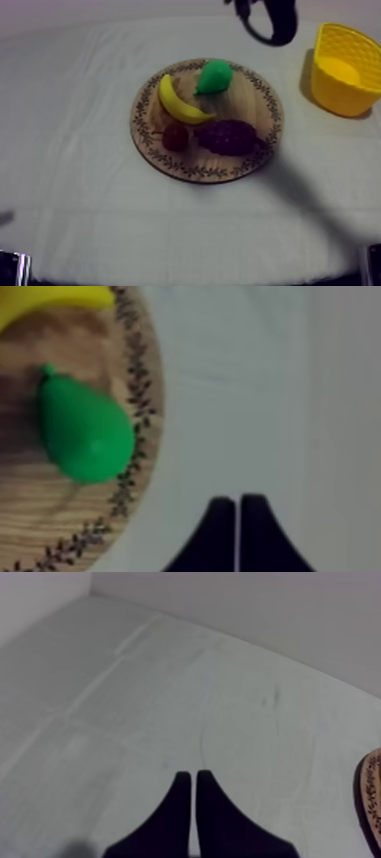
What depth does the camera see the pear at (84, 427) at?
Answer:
13.2 inches.
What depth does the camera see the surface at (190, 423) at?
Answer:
18.0 inches.
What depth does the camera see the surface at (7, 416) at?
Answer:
14.0 inches.
